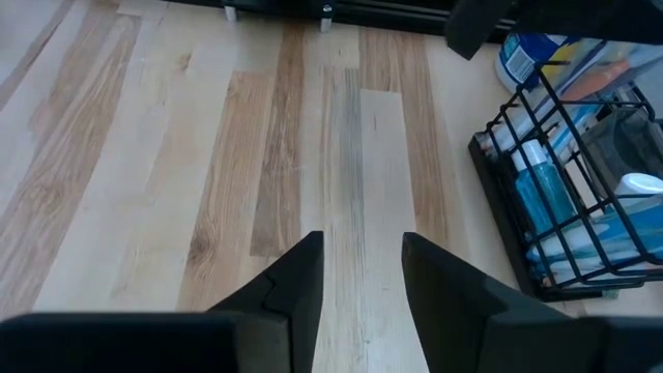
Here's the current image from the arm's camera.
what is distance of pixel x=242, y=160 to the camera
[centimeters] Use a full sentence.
The distance from the camera to pixel x=242, y=160 is 28.9 centimetres.

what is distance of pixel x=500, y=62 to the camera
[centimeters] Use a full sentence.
The camera sees pixel x=500, y=62 at a depth of 37.7 centimetres.

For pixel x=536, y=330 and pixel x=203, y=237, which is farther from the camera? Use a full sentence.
In this photo, of pixel x=536, y=330 and pixel x=203, y=237, the more distant one is pixel x=203, y=237.

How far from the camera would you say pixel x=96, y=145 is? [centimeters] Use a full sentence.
Pixel x=96, y=145 appears at a camera distance of 27.8 centimetres.

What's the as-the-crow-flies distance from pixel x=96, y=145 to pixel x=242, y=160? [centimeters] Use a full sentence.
As the crow flies, pixel x=96, y=145 to pixel x=242, y=160 is 12.1 centimetres.

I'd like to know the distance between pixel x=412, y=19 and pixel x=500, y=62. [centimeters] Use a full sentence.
The straight-line distance between pixel x=412, y=19 and pixel x=500, y=62 is 11.4 centimetres.

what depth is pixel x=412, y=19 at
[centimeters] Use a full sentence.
Measured from the camera, pixel x=412, y=19 is 39.9 centimetres away.

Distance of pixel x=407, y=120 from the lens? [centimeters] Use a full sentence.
The camera sees pixel x=407, y=120 at a depth of 33.6 centimetres.

